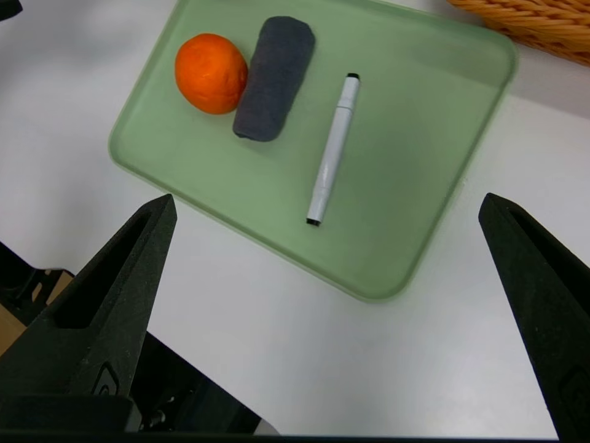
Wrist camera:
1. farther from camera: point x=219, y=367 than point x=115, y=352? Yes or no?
Yes
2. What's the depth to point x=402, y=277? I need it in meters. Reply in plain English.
Somewhere near 0.353 metres.
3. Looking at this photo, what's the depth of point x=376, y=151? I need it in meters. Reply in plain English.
I'd estimate 0.380 metres.
